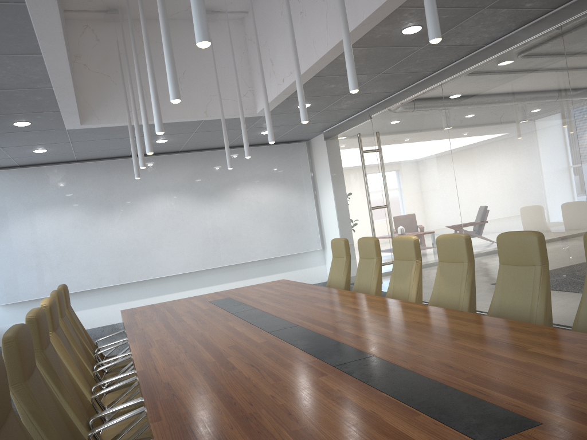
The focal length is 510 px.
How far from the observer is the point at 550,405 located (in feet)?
6.44

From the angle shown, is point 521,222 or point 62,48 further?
point 521,222

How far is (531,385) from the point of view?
85.8 inches

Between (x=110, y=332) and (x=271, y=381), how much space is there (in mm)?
8270

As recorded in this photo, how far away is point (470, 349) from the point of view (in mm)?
2804

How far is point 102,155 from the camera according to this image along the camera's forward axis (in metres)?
9.81

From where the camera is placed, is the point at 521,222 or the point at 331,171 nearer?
the point at 521,222

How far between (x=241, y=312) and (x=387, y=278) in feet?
15.5

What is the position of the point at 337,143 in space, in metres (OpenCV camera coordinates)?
(0.91, -1.56, 10.36)

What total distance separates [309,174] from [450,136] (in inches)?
190

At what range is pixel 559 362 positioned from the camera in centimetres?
240

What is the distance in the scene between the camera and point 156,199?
1037cm

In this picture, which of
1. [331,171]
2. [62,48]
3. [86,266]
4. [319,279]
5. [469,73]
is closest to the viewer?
[62,48]

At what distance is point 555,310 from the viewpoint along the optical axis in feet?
19.2

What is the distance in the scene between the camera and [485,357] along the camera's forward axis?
263 cm

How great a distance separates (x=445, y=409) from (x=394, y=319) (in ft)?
5.78

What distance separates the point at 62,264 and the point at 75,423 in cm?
715

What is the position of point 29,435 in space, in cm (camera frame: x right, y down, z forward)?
(-112, 91, 215)

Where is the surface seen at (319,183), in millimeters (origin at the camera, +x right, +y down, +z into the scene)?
(581, -829, 11581)

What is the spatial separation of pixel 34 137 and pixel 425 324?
6469mm

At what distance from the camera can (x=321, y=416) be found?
2.18 metres

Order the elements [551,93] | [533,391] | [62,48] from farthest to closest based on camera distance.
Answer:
[551,93] > [62,48] > [533,391]
